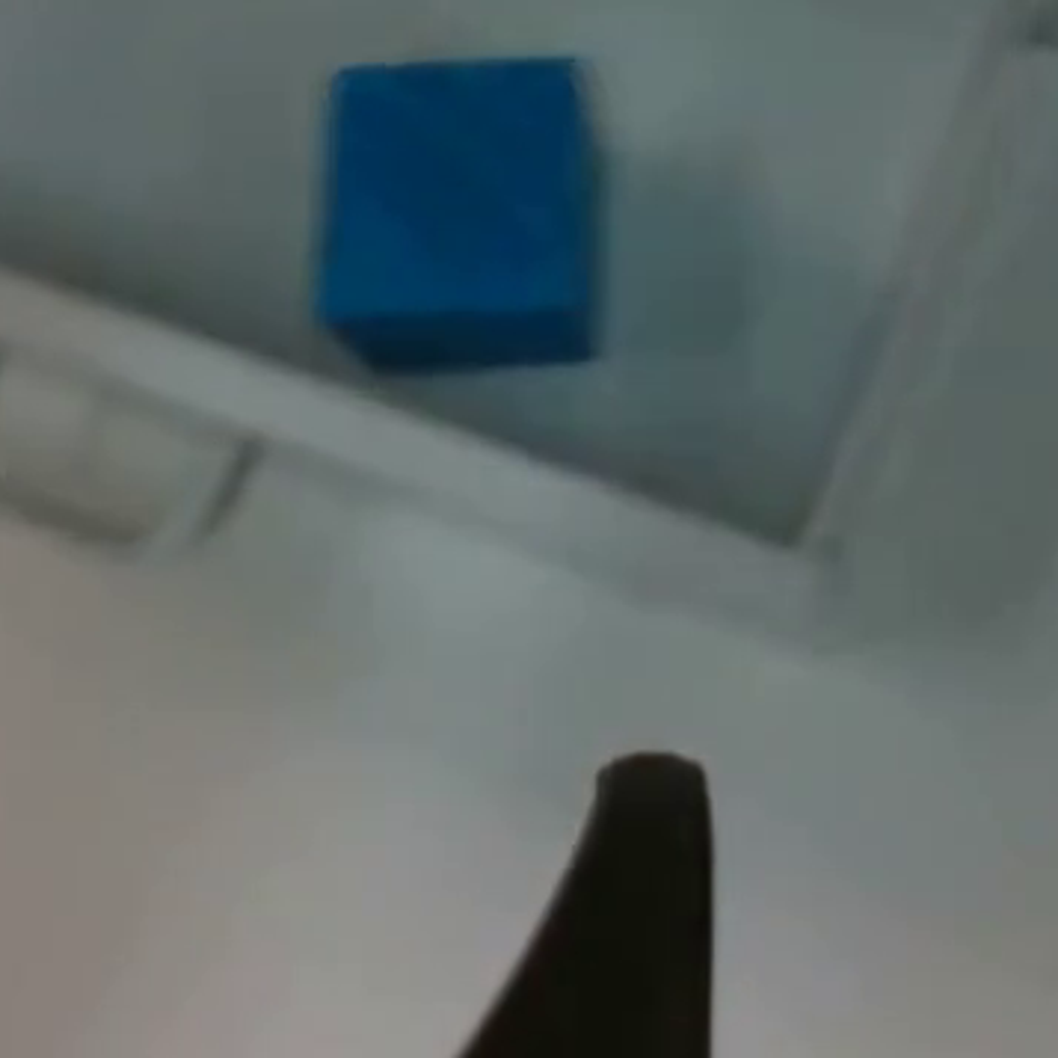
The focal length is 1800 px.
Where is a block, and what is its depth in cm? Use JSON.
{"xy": [460, 208], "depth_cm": 34.8}
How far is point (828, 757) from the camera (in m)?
0.365
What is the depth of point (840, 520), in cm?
36.4
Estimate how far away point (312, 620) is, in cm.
38.2
